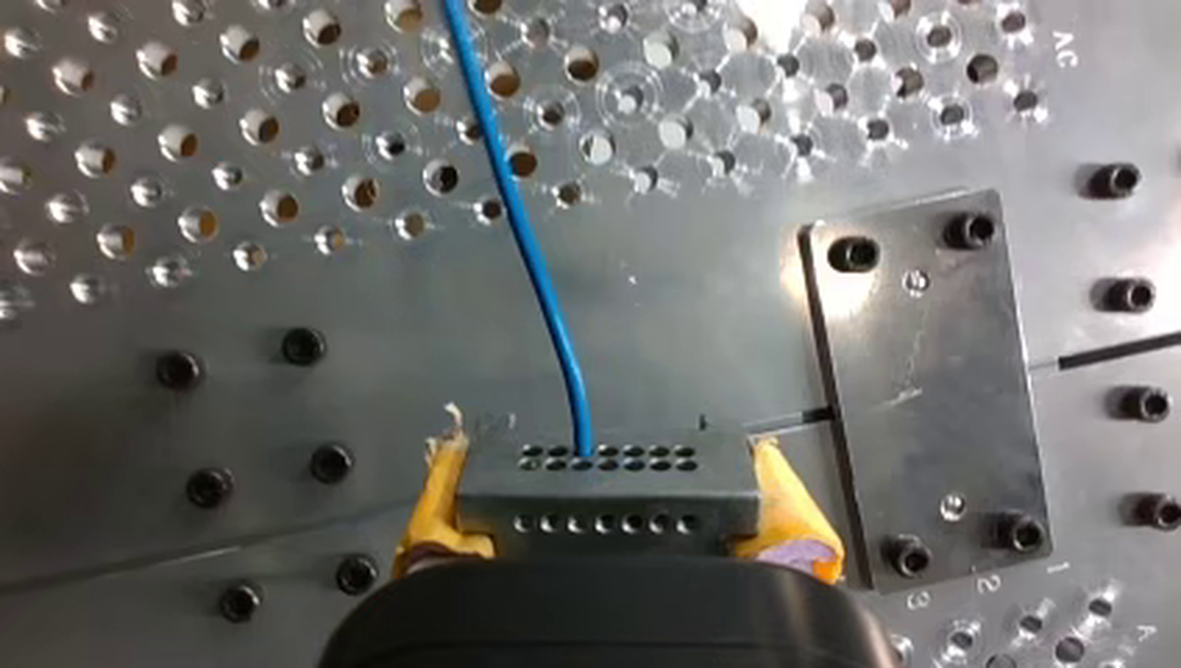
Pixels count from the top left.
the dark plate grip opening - 5.1 cm.
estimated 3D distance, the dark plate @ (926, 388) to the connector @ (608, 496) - 13.9 cm.
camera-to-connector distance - 10.9 cm.
